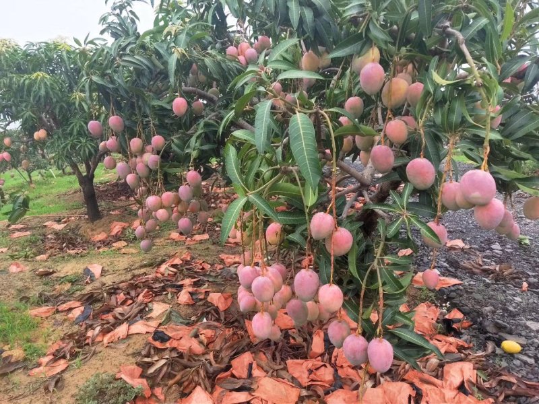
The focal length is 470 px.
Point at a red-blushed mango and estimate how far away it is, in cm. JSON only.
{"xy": [478, 186], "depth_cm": 121.1}
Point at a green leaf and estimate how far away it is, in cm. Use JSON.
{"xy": [305, 148], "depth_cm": 123.9}
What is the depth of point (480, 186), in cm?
120.8
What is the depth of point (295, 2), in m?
1.50
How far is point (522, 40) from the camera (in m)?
1.63
